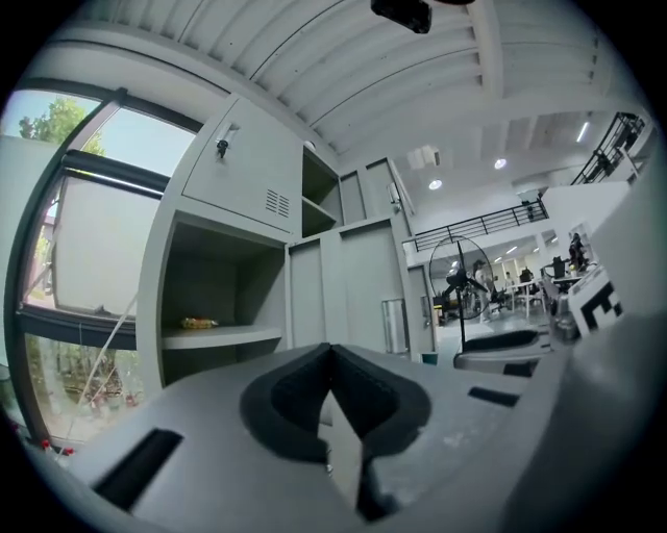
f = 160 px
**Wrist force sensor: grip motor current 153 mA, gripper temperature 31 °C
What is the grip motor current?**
The grip motor current is 153 mA.

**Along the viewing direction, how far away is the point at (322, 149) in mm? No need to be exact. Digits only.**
1381

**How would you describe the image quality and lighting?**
Bright daylight, with strong fisheye distortion and dark corners.

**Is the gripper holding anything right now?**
No, it looks empty.

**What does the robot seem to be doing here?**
It seems to be working at a grey metal cabinet with open compartments, perhaps to open or close a door or to reach a small item on a shelf.

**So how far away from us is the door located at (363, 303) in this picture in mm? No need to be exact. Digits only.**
272

